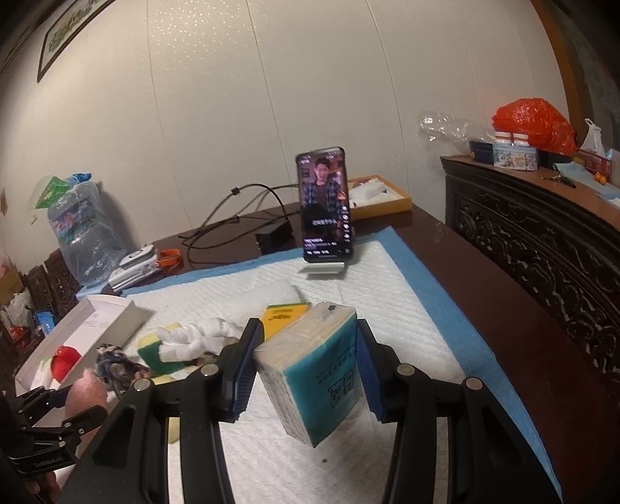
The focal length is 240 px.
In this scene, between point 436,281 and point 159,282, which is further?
point 159,282

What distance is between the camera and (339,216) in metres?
0.321

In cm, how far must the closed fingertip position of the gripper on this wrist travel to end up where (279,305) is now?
12.8

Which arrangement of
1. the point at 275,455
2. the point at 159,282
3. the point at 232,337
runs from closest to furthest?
the point at 275,455
the point at 232,337
the point at 159,282

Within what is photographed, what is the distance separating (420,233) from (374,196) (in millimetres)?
192

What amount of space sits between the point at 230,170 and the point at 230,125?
152mm

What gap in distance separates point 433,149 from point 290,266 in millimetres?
665

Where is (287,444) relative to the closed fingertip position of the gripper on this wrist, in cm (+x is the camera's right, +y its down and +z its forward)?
(-1.6, 9.5, 0.8)

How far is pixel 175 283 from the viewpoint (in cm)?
40.9

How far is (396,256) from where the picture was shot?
0.327m

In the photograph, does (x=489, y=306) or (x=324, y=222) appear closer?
(x=489, y=306)

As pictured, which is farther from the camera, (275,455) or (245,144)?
(245,144)

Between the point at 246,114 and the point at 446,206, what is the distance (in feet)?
2.492

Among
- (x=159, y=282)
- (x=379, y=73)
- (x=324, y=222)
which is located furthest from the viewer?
(x=379, y=73)

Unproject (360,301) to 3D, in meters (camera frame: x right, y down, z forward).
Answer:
(0.060, 0.044, 0.265)

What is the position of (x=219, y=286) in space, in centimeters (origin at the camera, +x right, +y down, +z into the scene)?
(-14.2, 3.9, 36.7)

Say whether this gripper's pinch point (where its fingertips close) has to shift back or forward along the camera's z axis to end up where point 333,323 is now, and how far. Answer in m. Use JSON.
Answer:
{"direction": "back", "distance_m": 0.025}

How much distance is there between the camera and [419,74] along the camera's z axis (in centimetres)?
53.6

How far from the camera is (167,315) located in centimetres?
32.0

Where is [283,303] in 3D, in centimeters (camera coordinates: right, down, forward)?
(-2.7, 4.6, 26.6)

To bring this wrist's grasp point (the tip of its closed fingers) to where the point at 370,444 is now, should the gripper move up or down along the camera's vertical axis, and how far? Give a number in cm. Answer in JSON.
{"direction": "down", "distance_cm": 8.8}

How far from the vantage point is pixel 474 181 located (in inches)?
21.21

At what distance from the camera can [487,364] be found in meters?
0.146

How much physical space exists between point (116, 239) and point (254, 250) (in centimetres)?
69.3

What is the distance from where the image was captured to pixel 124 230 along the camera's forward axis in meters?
0.800

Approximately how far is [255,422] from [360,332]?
12.7cm

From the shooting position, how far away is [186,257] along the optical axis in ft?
1.729
